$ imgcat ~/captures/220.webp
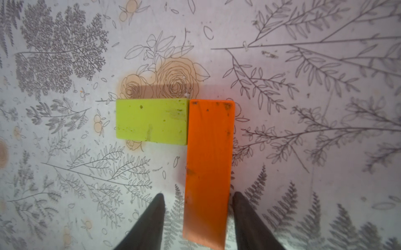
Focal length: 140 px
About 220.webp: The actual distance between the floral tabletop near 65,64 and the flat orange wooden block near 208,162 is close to 181 mm.
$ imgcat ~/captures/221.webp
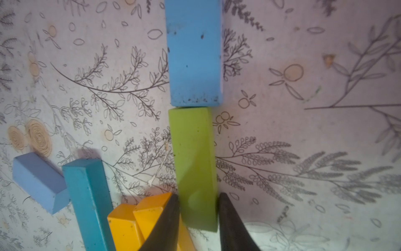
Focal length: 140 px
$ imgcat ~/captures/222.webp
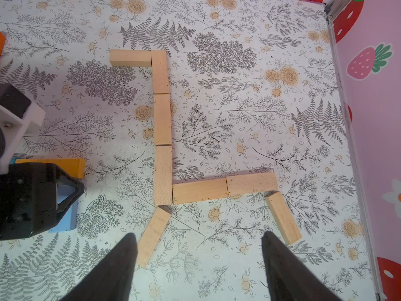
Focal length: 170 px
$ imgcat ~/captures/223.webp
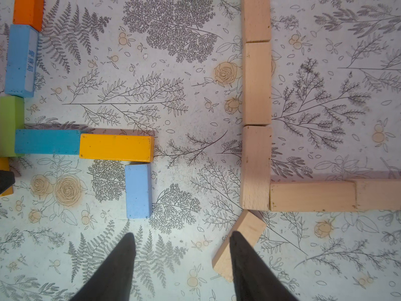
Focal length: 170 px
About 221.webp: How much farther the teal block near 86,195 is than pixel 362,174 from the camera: 46 mm.
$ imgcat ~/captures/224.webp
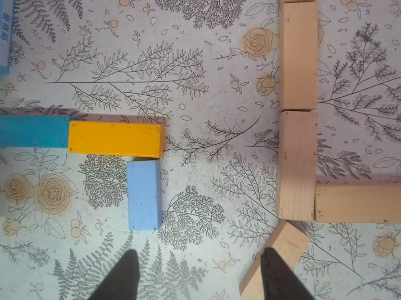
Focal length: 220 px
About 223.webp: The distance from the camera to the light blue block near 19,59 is 194 mm.
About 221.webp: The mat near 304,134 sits 76 mm from the camera.
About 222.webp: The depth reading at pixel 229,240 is 279 mm.
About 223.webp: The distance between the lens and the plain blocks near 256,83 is 204 mm.
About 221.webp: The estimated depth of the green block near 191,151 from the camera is 82 mm.
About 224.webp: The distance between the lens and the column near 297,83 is 192 mm.
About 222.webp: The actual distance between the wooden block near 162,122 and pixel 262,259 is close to 270 mm.
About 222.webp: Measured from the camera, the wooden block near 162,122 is 296 mm away.
